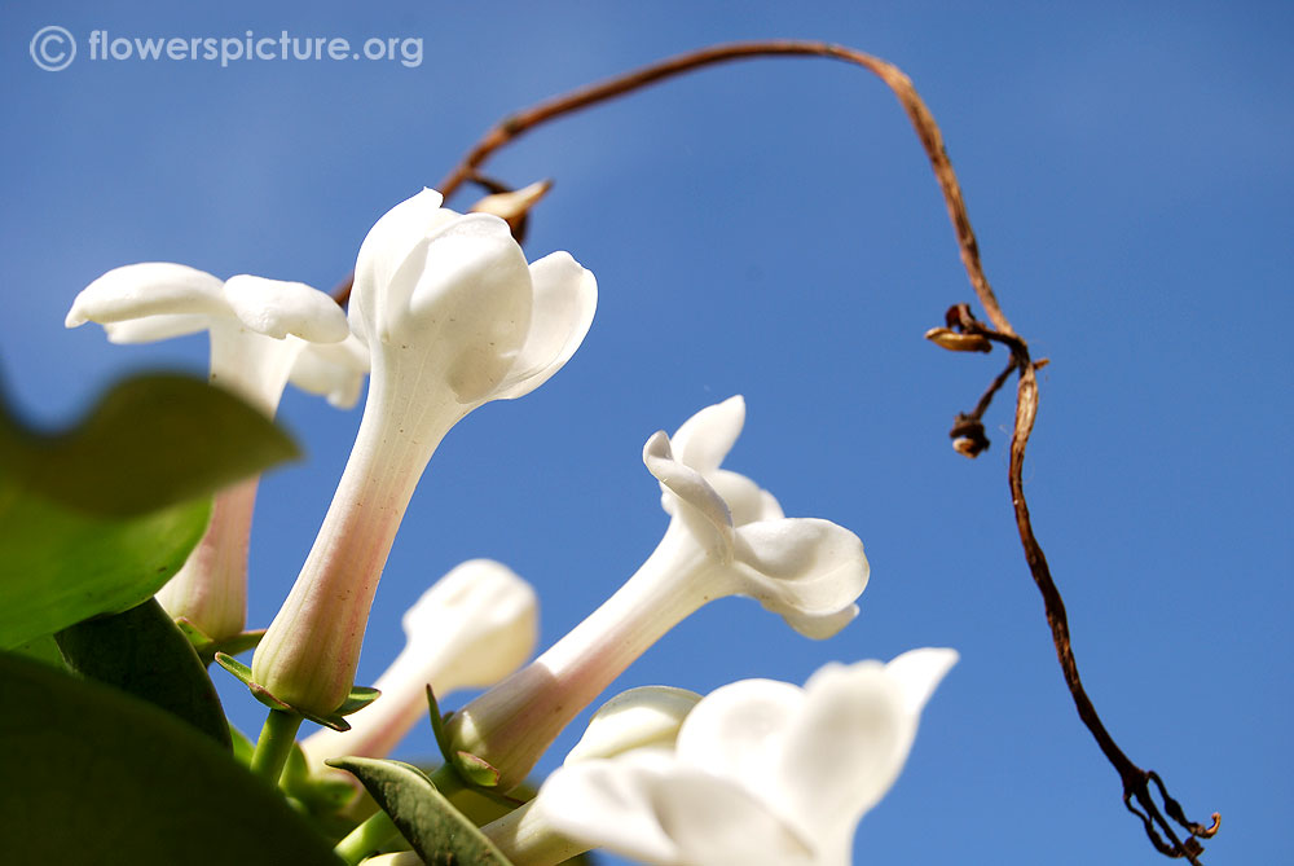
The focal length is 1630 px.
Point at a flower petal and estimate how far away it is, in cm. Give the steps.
Location: (463, 304)
Edge pixels: (457, 400), (470, 214)
Span in the image = sqrt((470 - 457)**2 + (400 - 214)**2) = 186 px
Actual span ~ 1.5 cm
Distance from the camera = focal length * actual span / span in the image = 1630 * 1.5 / 186 = 13.1 cm
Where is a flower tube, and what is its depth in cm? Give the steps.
Location: (419, 388)
Edge pixels: (284, 699), (501, 222)
Span in the image = sqrt((501 - 284)**2 + (699 - 222)**2) = 524 px
Actual span ~ 4.4 cm
Distance from the camera = focal length * actual span / span in the image = 1630 * 4.4 / 524 = 13.7 cm
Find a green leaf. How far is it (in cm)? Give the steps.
Location: (148, 664)
Edge pixels: (78, 623), (228, 724)
Span in the image = sqrt((228 - 78)**2 + (724 - 623)**2) = 181 px
Actual span ~ 1.4 cm
Distance from the camera = focal length * actual span / span in the image = 1630 * 1.4 / 181 = 12.6 cm
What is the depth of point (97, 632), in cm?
12.8
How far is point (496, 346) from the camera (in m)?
0.137
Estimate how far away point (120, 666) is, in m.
0.128
